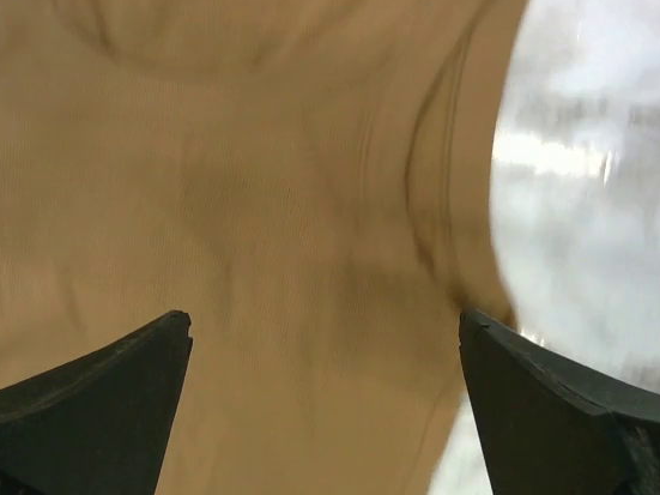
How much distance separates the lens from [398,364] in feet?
0.774

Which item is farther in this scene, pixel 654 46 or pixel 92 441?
pixel 654 46

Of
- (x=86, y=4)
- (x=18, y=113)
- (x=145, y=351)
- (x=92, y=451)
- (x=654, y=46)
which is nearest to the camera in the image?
(x=92, y=451)

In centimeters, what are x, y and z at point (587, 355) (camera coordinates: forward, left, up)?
(22.2, -12.5, -5.2)

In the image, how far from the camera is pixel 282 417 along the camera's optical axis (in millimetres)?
261

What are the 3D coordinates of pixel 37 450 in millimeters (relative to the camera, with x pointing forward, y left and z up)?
(75, 47, -33)

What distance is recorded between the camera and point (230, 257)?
9.60 inches

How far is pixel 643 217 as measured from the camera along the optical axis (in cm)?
20.3

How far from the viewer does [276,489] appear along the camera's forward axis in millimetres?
274

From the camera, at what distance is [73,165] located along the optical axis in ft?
0.814

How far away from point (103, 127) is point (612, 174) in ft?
0.797

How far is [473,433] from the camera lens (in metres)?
0.244

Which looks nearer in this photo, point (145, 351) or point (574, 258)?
point (145, 351)

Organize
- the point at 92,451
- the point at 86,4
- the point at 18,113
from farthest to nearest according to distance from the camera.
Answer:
the point at 18,113 > the point at 86,4 > the point at 92,451

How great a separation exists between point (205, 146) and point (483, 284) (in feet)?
0.490

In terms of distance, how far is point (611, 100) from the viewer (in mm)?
195

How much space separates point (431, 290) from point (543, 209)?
63 mm

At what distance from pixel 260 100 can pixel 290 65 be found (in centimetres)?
2.1

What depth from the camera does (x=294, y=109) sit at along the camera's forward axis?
8.65 inches

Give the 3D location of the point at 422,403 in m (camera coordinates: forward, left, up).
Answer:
(0.237, -0.047, -0.080)

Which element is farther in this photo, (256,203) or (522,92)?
(256,203)

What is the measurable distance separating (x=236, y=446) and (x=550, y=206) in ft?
0.702
